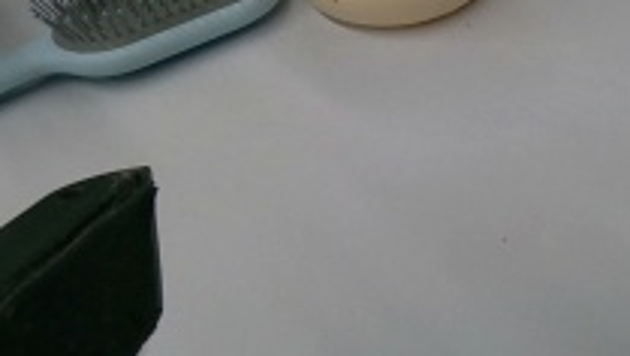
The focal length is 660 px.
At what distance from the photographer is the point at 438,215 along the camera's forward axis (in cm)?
22.8

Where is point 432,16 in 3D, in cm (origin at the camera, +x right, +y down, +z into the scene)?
(5.4, -7.4, 29.4)

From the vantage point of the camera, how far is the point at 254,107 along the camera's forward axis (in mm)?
289

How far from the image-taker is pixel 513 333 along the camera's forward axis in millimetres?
193

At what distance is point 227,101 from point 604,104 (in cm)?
16.0

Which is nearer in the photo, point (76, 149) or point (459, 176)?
point (459, 176)

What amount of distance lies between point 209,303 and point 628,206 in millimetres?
145

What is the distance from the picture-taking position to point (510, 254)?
0.211 meters

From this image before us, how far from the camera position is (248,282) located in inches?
8.96

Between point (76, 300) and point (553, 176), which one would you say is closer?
point (76, 300)

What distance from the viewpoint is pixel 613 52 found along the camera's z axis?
0.265 meters

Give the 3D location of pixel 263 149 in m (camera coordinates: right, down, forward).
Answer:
(-0.020, -0.012, 0.270)

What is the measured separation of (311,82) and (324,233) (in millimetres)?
85

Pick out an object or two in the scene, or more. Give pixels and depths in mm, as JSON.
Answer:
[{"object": "brush", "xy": [58, 40], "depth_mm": 314}]

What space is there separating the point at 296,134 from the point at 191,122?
0.050 m

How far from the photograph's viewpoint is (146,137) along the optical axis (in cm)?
29.0

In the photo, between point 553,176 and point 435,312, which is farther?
point 553,176

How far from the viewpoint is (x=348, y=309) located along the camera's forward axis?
21.1cm
